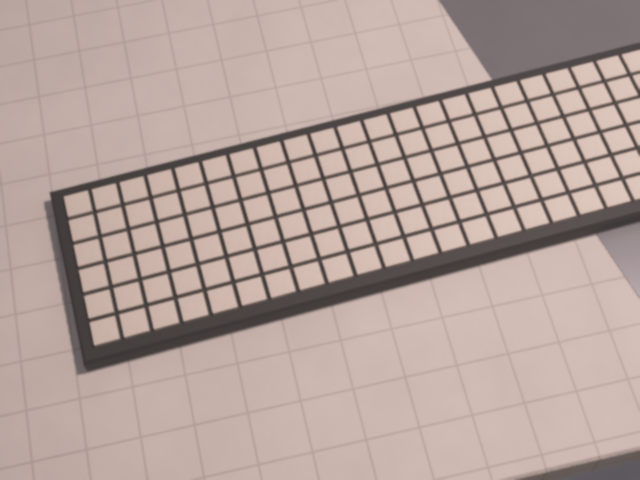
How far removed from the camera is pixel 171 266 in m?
0.711

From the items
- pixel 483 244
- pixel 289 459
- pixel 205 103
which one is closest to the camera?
pixel 289 459

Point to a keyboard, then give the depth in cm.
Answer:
(350, 206), 72.8 cm

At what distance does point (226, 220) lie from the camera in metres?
0.725

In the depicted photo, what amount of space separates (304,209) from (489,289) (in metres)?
0.132

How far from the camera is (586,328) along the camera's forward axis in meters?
0.703

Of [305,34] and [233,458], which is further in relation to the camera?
[305,34]

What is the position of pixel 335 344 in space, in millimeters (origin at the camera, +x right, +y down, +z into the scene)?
(10, 66, 702)

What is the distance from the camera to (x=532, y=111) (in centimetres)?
76.2

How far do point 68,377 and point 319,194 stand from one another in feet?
0.656

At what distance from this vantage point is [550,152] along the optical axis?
74.6cm

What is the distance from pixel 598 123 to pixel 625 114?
0.020 meters

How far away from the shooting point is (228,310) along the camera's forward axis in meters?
0.697

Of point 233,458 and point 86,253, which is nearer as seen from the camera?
point 233,458

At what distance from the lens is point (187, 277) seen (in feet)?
2.318

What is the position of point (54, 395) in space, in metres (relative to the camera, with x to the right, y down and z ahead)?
(-0.166, 0.097, 0.691)

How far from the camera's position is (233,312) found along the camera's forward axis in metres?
0.698

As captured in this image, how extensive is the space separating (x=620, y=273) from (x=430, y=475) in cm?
18.6
